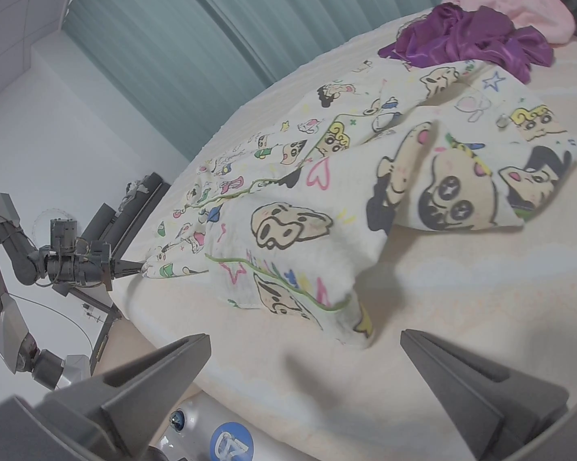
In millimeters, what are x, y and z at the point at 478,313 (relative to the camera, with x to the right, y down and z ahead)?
(75, 33, 61)

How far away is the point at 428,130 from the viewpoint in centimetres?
8.6

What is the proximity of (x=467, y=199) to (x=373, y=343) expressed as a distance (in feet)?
0.263

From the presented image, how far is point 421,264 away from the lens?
8.5 cm

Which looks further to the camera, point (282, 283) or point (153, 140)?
point (153, 140)

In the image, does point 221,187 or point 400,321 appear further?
point 221,187

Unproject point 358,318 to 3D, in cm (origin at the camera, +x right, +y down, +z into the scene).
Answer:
(2.9, 3.7, 8.1)

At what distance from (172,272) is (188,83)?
6.545 feet

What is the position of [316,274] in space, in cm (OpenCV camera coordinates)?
(1.1, 1.8, 8.5)

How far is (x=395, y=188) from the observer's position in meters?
0.095

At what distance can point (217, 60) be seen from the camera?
52.98 inches

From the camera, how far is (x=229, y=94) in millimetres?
1569

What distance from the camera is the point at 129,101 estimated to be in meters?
1.783

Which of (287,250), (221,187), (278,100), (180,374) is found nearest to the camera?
(180,374)

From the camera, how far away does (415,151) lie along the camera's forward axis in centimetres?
9.0

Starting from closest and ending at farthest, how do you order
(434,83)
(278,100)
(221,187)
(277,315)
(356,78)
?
(277,315) < (434,83) < (356,78) < (221,187) < (278,100)

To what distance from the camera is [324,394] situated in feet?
0.265

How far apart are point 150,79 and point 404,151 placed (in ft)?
8.073

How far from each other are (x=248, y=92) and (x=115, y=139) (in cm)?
165.6

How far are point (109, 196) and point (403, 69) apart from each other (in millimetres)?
2777

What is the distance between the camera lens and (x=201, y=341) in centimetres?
8.5

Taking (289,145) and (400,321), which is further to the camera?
(289,145)

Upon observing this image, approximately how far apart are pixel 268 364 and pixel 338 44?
1.644m
